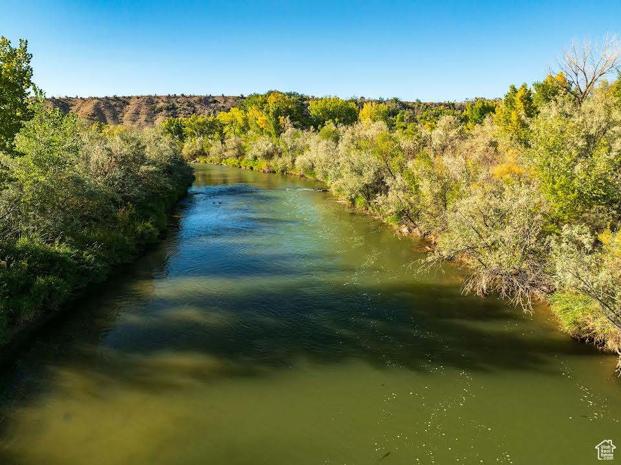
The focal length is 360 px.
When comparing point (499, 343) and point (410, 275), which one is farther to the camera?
point (410, 275)

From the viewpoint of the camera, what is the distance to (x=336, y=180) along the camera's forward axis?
1635 inches

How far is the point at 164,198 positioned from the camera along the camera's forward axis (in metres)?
37.3

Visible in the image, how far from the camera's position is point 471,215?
58.6ft

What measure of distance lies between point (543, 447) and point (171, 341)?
42.5 feet

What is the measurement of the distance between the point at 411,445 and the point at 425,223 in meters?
17.5

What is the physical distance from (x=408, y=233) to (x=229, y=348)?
19027 mm

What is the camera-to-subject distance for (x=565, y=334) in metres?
14.7

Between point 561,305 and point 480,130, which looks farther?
point 480,130

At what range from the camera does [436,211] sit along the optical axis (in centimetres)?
2389

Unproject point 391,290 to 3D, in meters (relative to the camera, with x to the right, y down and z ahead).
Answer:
(4.31, 3.11, 19.17)

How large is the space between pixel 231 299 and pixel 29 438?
937 centimetres

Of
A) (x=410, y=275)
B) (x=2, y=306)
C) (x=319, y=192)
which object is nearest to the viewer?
(x=2, y=306)

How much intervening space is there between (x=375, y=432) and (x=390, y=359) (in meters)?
3.50

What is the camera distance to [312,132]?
7369 centimetres

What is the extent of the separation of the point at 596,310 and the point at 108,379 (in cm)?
1709

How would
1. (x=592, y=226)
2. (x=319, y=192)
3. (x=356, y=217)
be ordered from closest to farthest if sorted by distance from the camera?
(x=592, y=226), (x=356, y=217), (x=319, y=192)

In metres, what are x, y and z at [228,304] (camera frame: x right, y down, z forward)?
(-4.05, 3.55, 17.58)

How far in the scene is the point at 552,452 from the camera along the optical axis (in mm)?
9656

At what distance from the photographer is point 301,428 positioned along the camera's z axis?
10469 mm

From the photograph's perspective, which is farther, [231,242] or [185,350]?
[231,242]

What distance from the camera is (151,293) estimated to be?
1892cm

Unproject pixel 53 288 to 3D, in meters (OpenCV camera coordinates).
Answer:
(-11.48, 2.51, 16.00)
